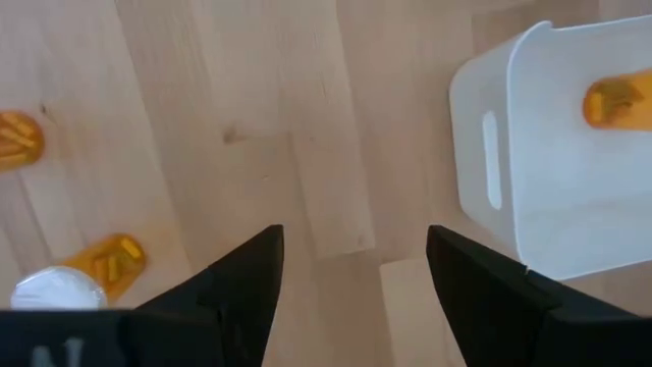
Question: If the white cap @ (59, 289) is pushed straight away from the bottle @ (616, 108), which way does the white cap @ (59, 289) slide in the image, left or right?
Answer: left

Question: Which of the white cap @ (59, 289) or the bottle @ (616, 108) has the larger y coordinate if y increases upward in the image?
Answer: the bottle

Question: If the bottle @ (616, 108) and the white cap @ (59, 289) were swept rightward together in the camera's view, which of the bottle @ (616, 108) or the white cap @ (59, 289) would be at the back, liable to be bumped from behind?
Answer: the white cap

